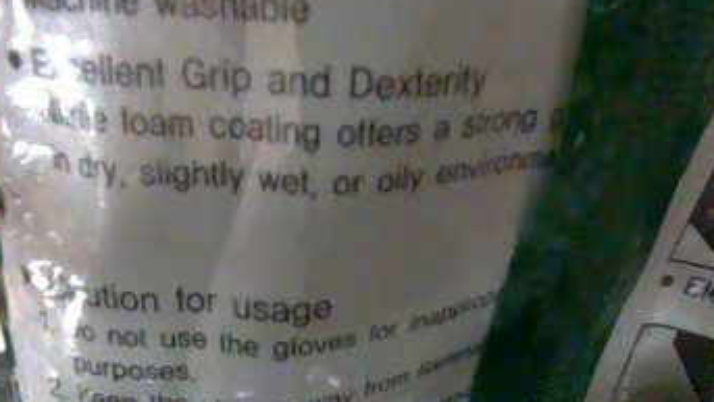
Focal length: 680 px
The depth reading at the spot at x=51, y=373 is 6 cm.
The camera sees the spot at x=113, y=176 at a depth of 5 cm.
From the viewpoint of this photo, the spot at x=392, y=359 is 6 cm away.
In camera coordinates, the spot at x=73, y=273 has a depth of 6 cm.
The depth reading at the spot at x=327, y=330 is 6 cm.
